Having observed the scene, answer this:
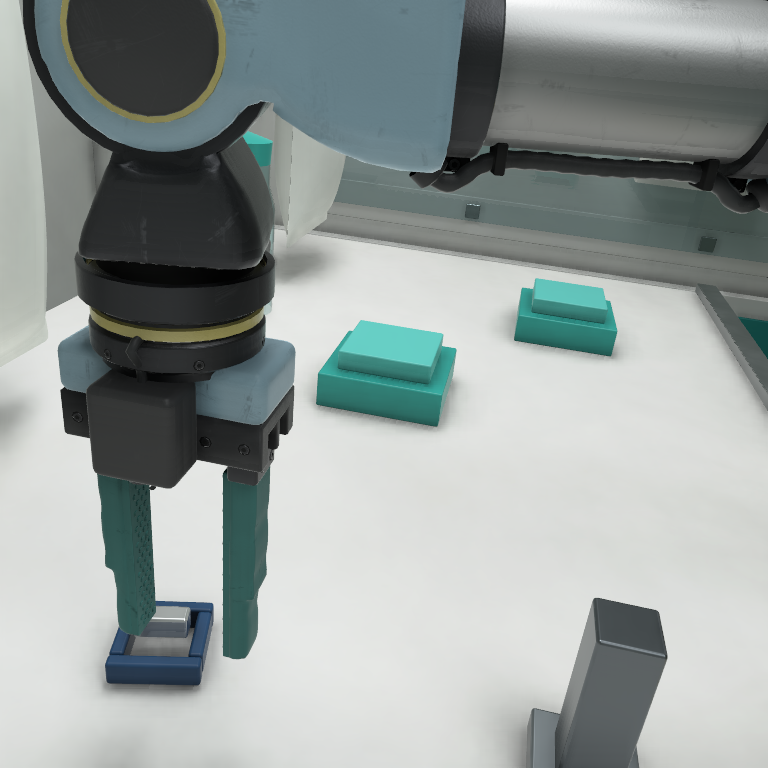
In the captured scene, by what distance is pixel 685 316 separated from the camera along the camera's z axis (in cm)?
106.6

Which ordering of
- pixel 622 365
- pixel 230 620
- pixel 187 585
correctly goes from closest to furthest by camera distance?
pixel 230 620
pixel 187 585
pixel 622 365

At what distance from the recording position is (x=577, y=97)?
0.732 ft

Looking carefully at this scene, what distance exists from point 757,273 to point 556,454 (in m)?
1.054

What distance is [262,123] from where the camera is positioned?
156.1 cm

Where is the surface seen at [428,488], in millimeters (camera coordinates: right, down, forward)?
(36, 85, 592)

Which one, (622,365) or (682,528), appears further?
(622,365)

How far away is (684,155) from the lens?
245 millimetres

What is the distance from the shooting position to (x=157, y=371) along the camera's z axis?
0.813 ft

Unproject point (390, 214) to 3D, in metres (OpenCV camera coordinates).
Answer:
(0.014, -0.369, 1.582)

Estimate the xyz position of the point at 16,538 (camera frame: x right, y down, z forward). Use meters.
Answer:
(-0.247, 0.104, 0.489)

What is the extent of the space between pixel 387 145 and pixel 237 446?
0.121m

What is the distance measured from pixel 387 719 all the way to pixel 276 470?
0.249 metres

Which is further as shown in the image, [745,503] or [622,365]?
[622,365]

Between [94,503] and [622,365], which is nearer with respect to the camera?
[94,503]

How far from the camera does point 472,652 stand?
437 mm

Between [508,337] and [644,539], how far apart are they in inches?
15.94

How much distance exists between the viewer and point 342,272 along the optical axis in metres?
1.098

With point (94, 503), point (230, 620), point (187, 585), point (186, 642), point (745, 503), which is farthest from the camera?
point (745, 503)

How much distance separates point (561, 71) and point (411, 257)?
99.8 centimetres

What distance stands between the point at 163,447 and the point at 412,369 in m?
0.448

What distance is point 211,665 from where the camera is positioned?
409 millimetres

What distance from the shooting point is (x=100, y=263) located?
0.246 m
